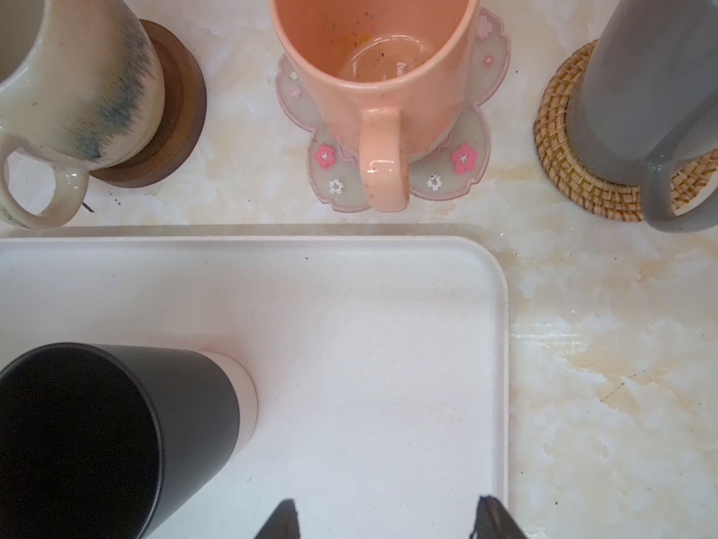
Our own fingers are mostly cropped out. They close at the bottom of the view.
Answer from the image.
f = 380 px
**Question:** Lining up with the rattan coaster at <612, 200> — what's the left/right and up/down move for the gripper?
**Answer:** Right 13.7 centimeters, then up 3.8 centimeters

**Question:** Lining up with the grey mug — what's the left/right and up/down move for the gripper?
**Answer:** Right 11.0 centimeters, then up 10.0 centimeters

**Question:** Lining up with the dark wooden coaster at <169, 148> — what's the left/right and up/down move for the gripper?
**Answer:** Left 14.3 centimeters, then up 6.1 centimeters

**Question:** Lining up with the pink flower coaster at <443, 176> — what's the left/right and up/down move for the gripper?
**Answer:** Right 4.0 centimeters, then up 4.7 centimeters

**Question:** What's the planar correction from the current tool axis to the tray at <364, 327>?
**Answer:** Left 1.1 centimeters, then down 3.3 centimeters

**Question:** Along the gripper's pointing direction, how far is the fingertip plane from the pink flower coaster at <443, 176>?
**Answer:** 18.8 centimeters

